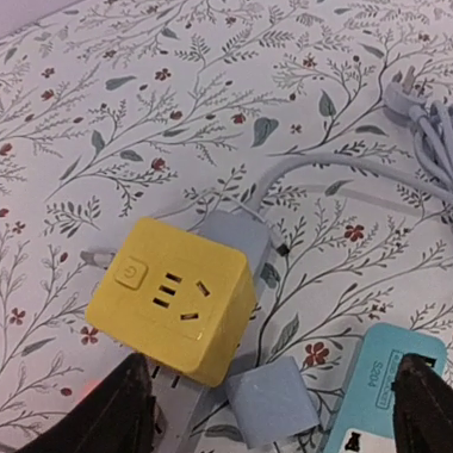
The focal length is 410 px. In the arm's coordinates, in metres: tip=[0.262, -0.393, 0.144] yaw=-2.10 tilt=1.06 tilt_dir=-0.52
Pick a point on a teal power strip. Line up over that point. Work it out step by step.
Teal power strip: at (361, 432)
Spot straight below the gripper: (275, 404)
Error right in the image ≈ 0.044 m
Error up in the image ≈ -0.017 m
Image right, in the arm's axes = (cos(yaw), sin(yaw)) = (cos(-2.10), sin(-2.10)) = (-0.505, -0.863)
Image up, in the arm's axes = (-sin(yaw), cos(yaw)) = (0.863, -0.505)
Move = error right * image right + error up * image up = 0.044 * (-0.505, -0.863) + (-0.017) * (0.863, -0.505) = (-0.037, -0.029) m
Goal = tip + move = (0.262, -0.393) + (-0.037, -0.029) = (0.225, -0.422) m
Length of the move = sqrt((-0.037)^2 + (-0.029)^2) = 0.047 m
Lined up before moving (within 0.02 m)? 0.047 >= 0.02, so no
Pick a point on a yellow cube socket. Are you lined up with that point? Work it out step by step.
Yellow cube socket: at (175, 297)
Spot straight below the gripper: (275, 404)
Error right in the image ≈ -0.042 m
Error up in the image ≈ 0.040 m
Image right, in the arm's axes = (cos(yaw), sin(yaw)) = (cos(-2.10), sin(-2.10)) = (-0.505, -0.863)
Image up, in the arm's axes = (-sin(yaw), cos(yaw)) = (0.863, -0.505)
Move = error right * image right + error up * image up = -0.042 * (-0.505, -0.863) + 0.040 * (0.863, -0.505) = (0.056, 0.016) m
Goal = tip + move = (0.262, -0.393) + (0.056, 0.016) = (0.318, -0.377) m
Length of the move = sqrt(0.056^2 + 0.016^2) = 0.058 m
Lined up (within 0.02 m)? 0.058 >= 0.02, so no
